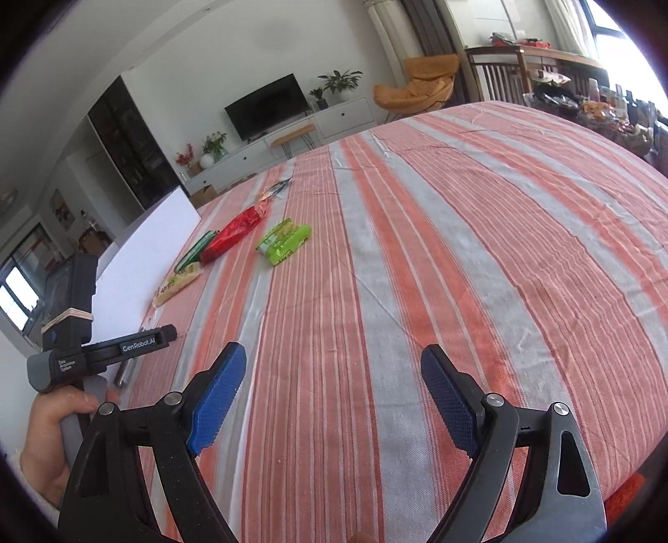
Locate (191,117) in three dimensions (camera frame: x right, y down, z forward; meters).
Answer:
(-1.630, -1.861, 2.271)

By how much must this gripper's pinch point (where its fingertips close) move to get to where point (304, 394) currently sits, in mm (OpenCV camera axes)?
(-17, 37, 19)

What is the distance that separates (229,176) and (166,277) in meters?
2.716

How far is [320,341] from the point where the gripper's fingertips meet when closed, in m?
0.046

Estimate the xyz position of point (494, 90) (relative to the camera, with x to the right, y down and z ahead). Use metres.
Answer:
(1.335, -1.507, 1.355)

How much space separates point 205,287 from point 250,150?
107.15 inches

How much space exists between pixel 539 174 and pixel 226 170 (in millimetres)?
3030

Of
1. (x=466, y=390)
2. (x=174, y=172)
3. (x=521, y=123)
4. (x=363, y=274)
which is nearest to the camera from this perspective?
(x=466, y=390)

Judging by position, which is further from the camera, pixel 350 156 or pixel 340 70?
pixel 340 70

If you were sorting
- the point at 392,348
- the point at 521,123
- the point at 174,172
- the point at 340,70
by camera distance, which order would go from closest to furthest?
the point at 392,348 < the point at 521,123 < the point at 340,70 < the point at 174,172

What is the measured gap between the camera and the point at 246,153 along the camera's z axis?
252.5 cm

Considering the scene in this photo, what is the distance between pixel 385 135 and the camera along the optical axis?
0.467 metres

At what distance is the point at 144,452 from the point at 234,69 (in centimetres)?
316.1

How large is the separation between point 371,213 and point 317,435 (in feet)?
0.706

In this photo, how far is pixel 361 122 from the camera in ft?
7.803

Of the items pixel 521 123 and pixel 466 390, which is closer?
pixel 466 390

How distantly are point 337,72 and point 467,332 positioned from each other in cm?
293.8

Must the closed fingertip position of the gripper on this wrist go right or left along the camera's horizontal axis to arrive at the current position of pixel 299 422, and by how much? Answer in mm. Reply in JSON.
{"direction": "left", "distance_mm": 19}

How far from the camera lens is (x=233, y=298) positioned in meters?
0.255

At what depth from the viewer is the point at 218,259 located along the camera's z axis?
33.8 centimetres

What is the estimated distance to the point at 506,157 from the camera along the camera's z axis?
9.82 inches

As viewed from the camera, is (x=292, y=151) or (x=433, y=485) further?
(x=292, y=151)

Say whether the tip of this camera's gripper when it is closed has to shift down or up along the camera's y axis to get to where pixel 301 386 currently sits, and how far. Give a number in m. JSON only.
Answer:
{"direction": "down", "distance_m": 0.034}

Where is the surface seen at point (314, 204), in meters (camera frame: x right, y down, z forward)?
(-0.021, -0.098, 0.338)

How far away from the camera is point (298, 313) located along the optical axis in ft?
0.664

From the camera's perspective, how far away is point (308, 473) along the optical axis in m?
0.109

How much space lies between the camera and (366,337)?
163 millimetres
